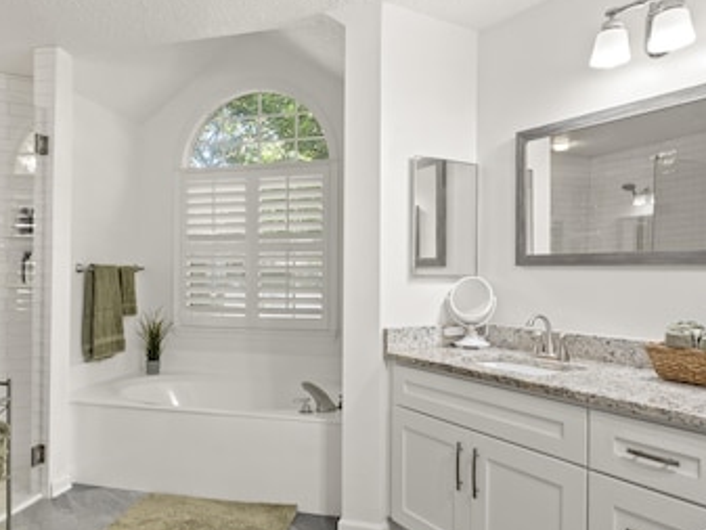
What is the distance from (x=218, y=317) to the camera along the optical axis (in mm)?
3770

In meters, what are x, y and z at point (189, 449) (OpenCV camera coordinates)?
(-0.88, 0.99, 2.73)

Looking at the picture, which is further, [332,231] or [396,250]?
[332,231]

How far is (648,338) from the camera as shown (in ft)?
7.07

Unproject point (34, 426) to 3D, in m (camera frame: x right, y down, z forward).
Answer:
(-1.73, 0.87, 2.69)

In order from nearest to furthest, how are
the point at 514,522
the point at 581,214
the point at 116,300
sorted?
1. the point at 514,522
2. the point at 581,214
3. the point at 116,300

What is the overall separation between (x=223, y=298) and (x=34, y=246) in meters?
1.33

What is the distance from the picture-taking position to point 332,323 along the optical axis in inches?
142

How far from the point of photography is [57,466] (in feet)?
8.92

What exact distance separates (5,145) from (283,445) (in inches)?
84.7

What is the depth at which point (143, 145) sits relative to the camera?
154 inches

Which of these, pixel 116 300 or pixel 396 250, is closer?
pixel 396 250

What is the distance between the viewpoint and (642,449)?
152cm

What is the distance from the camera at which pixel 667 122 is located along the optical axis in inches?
84.8

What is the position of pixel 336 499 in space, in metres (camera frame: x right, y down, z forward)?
(-0.09, 1.16, 2.58)

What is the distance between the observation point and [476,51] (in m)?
2.87

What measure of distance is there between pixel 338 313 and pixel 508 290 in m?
1.27

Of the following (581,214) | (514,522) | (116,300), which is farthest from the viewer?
(116,300)

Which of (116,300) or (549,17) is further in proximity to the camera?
(116,300)

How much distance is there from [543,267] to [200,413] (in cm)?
183

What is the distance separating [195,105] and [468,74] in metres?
2.00

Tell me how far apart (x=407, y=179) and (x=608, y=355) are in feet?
3.68

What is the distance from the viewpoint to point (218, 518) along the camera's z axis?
2.45m
